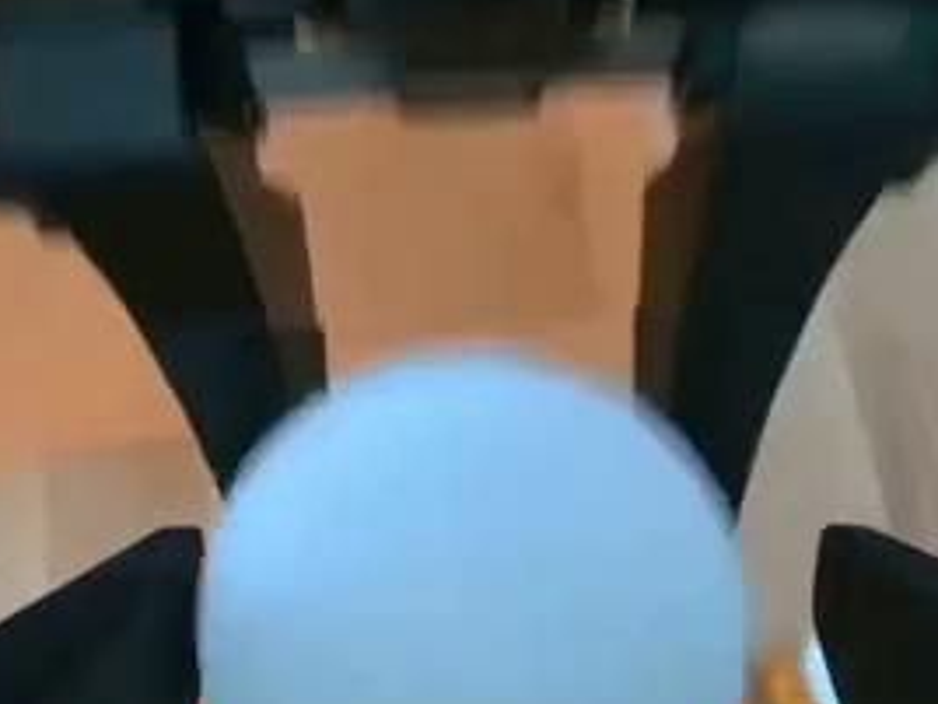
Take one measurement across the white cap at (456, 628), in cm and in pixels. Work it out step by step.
Real span ≈ 4.4 cm
Opposite edges: (201, 628), (743, 628)
Span in pixels = 743 - 201 = 542 px
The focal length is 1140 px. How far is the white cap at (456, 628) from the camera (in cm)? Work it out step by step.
Distance from the camera = focal length · real span / span in pixels = 1140 · 4.4 / 542 = 9.3 cm
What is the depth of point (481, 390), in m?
0.093
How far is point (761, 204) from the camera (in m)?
0.119
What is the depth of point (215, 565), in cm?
9.4
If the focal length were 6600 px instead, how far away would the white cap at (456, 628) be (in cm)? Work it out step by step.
Distance from the camera = focal length · real span / span in pixels = 6600 · 4.4 / 542 = 53.6 cm
